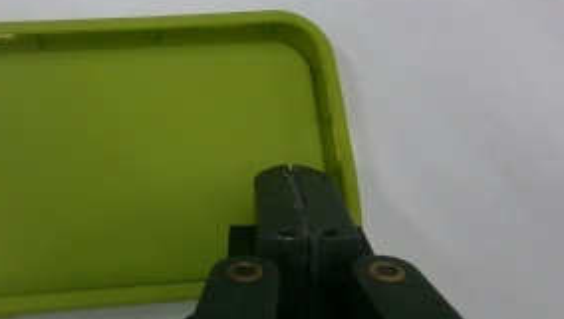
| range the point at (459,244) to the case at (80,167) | 0.108 meters |
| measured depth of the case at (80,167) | 0.114 meters |
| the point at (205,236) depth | 0.114 meters |
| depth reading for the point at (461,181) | 0.131 meters |
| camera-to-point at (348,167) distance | 0.114 meters |
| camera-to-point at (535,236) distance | 0.128 meters |
